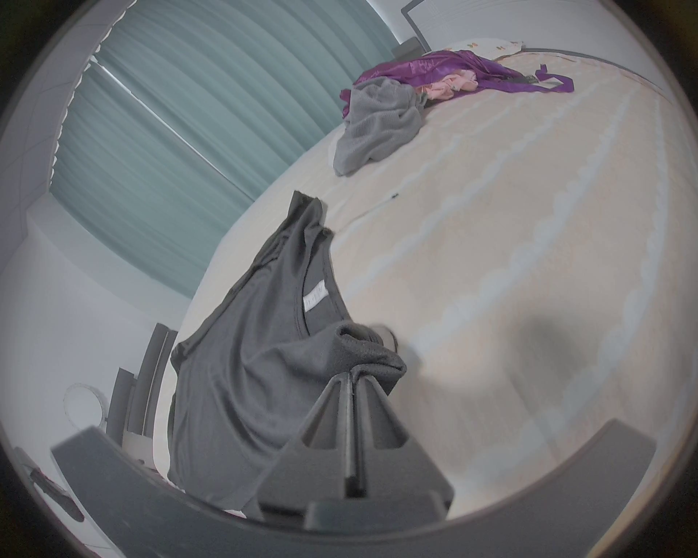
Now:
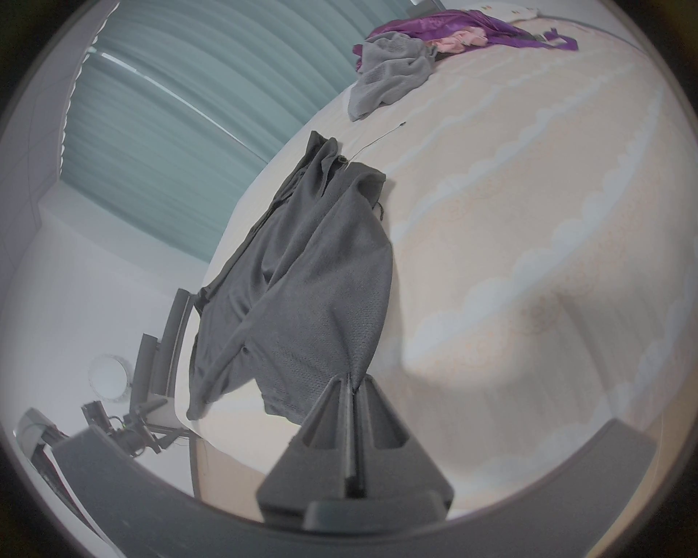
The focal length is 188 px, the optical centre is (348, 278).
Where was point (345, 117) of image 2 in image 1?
[331, 170]
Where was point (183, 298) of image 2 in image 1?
[161, 333]
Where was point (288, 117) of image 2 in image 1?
[273, 156]
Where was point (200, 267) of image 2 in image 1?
[180, 302]
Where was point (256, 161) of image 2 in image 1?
[242, 197]
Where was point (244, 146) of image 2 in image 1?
[230, 183]
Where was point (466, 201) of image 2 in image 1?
[475, 337]
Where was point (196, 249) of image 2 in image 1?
[177, 282]
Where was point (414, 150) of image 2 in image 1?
[411, 241]
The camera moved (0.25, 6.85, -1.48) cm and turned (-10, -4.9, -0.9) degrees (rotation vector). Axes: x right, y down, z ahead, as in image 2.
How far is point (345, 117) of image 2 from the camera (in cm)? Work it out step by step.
In image 1: (331, 170)
Lens distortion: too large to triangulate
Estimated depth ≈ 37.7 cm
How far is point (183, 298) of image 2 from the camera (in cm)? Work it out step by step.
In image 1: (161, 333)
Lens distortion: too large to triangulate
Estimated depth ≈ 175.5 cm
